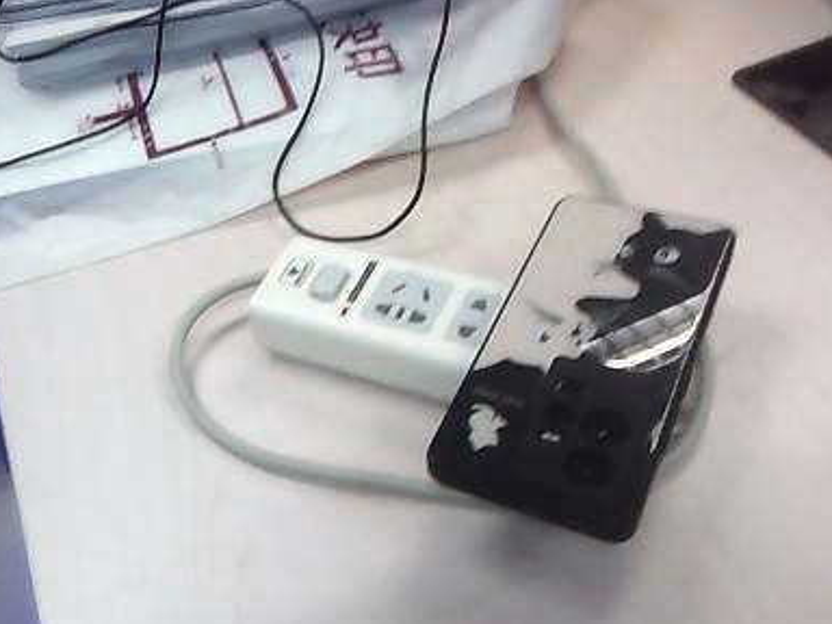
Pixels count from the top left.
Q1. Along whichever side is longest, how long is the power strip? Tell me briefly.
A1. 0.111 metres end to end.

Q2. How much is the width of the power strip? Tell me briefly.
A2. I'd put it at 0.061 metres.

